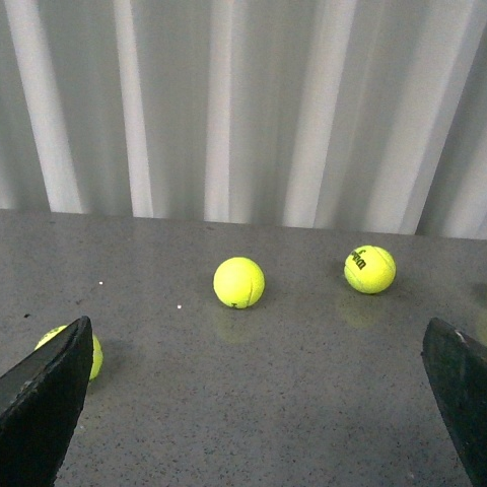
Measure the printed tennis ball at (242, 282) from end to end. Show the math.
True span ~ 6.6 cm
Edge pixels: (213, 282), (264, 282)
Apparent span = 264 - 213 = 51 px
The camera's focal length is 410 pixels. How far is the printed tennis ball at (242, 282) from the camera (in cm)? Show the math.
Depth = focal length * true span / apparent span = 410 * 6.6 / 51 = 53.1 cm
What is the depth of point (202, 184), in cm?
73.7
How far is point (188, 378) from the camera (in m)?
0.438
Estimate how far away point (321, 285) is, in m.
0.601
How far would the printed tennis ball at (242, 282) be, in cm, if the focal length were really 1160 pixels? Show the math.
Depth = focal length * true span / apparent span = 1160 * 6.6 / 51 = 150.1 cm
